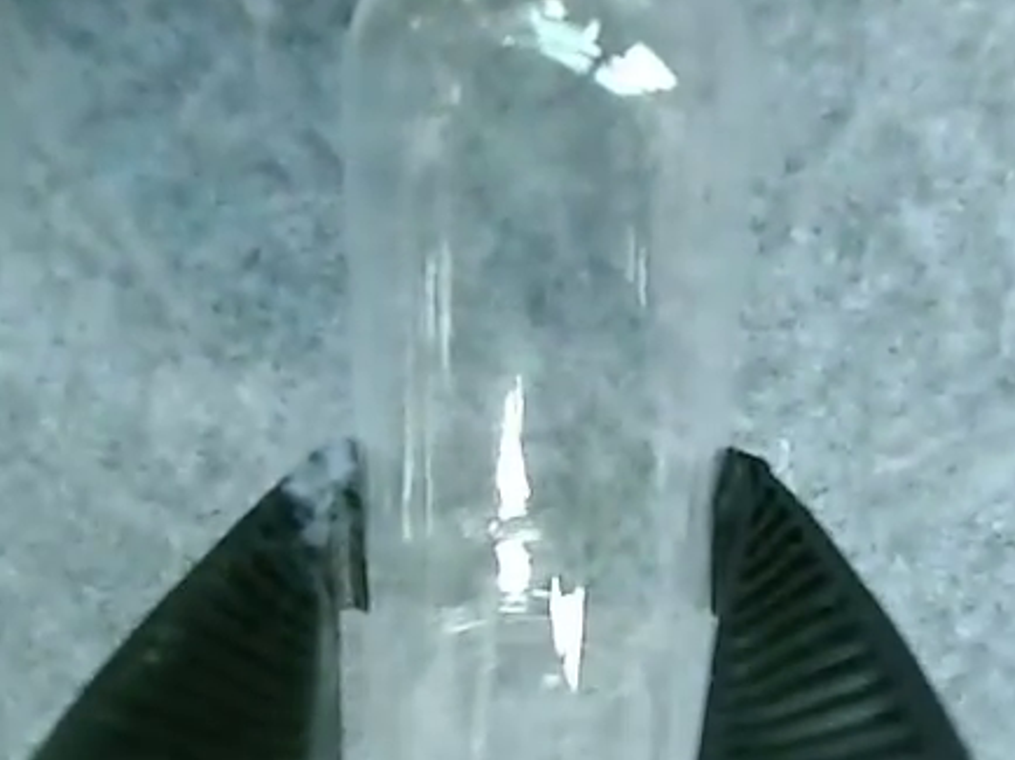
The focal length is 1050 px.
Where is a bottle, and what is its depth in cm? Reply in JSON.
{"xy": [550, 115], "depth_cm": 11.7}
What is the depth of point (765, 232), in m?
0.131
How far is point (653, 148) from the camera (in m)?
0.119
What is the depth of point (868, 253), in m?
0.133
